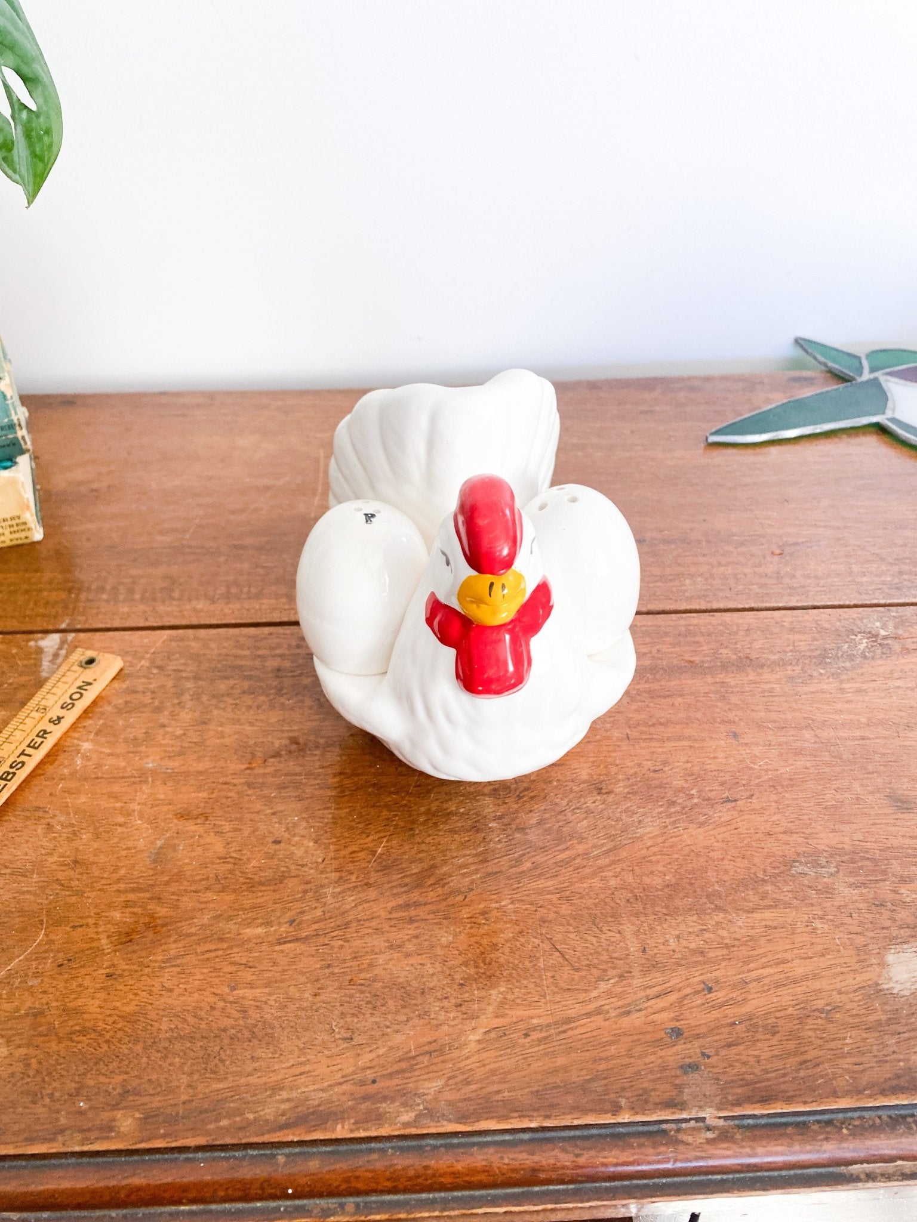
In camera coordinates, the red wattle seen at (x=492, y=644) has a depth of 24.2 in.
Checking the red rooster comb seen at (x=488, y=524) against the point at (x=102, y=867), the one with less depth is the red rooster comb seen at (x=488, y=524).
Seen from the camera, the point at (x=732, y=534) lies at a depth of 35.5 in.
